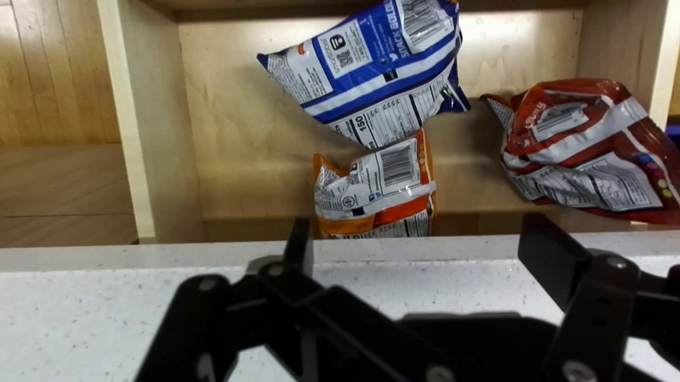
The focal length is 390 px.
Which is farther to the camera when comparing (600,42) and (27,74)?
(27,74)

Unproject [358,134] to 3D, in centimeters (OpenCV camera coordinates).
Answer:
(1.2, -4.0, 29.9)

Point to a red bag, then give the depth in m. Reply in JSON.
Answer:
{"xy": [584, 146], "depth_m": 0.243}

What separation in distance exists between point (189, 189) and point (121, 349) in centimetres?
14.7

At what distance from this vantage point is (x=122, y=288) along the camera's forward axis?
0.728ft

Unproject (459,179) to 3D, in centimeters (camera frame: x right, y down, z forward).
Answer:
(10.7, -0.6, 35.9)

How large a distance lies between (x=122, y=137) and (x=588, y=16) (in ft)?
1.214

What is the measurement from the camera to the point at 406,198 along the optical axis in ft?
1.039

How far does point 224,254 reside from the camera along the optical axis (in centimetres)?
23.3

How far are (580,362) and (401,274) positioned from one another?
14.8 cm

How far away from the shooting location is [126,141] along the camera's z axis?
0.266 metres

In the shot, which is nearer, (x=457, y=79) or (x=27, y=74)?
(x=457, y=79)

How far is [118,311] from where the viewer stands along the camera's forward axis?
0.740 feet

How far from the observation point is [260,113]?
1.140 feet

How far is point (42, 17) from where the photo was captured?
3.242ft

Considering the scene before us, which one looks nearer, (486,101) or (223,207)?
(486,101)

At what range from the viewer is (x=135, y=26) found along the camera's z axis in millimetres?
266

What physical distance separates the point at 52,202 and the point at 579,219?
573mm
